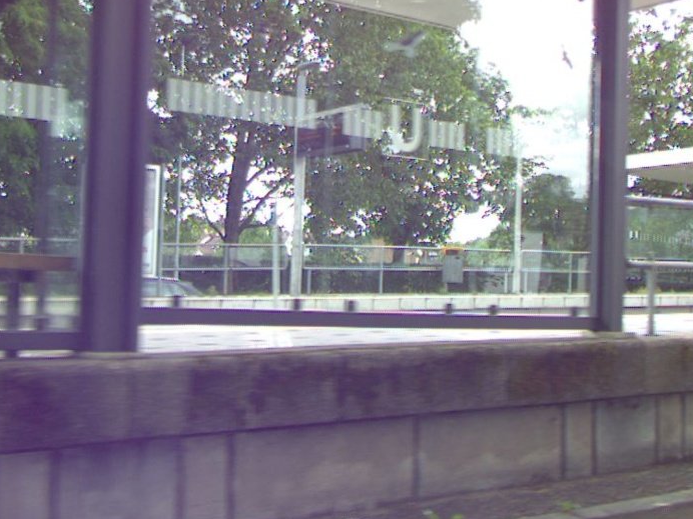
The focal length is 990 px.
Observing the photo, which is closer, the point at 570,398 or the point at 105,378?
the point at 105,378

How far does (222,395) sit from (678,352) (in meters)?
3.49

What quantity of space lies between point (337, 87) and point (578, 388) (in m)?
24.1

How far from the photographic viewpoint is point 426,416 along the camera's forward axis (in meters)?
5.59

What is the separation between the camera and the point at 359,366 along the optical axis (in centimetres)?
516

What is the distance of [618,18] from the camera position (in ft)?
21.8

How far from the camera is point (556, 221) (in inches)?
2144

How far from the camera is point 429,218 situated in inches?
2113

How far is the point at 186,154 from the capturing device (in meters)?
33.4

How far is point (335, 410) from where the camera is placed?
197 inches

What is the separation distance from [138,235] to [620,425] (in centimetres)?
361

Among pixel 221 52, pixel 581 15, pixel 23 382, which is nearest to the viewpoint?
pixel 23 382

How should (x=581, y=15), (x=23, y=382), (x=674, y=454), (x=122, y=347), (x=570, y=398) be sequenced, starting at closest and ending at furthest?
(x=23, y=382)
(x=122, y=347)
(x=570, y=398)
(x=674, y=454)
(x=581, y=15)

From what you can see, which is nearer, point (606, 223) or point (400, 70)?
point (606, 223)

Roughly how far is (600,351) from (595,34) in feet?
6.51

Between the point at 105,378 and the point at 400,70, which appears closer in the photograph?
the point at 105,378

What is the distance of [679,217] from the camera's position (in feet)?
181

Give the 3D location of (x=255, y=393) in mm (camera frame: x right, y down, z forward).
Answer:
(-442, 612, 4660)

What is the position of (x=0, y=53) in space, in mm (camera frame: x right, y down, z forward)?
(-8631, -4953, 23587)

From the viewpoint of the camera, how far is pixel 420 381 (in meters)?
5.43

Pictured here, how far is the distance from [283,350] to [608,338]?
8.01ft

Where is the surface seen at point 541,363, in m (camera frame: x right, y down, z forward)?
(1.11, 0.58, 6.04)

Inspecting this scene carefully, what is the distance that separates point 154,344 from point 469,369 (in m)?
1.77
